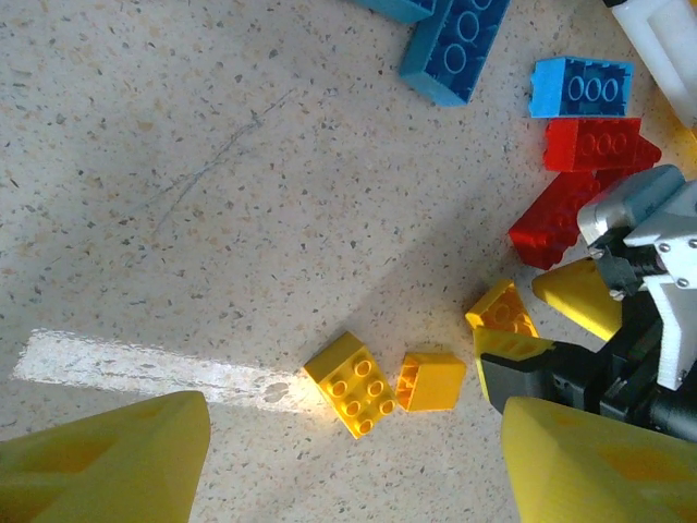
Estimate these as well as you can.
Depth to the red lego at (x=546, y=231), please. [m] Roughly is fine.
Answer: 0.26 m.
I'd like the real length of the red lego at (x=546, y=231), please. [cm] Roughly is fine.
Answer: 7 cm.
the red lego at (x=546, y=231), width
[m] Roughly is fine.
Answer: 0.03 m.
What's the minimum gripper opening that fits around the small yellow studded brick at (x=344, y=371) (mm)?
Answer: 32 mm.
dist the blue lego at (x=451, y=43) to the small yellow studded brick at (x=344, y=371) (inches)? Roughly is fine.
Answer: 7 in.
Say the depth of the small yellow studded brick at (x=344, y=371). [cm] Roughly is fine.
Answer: 22 cm.
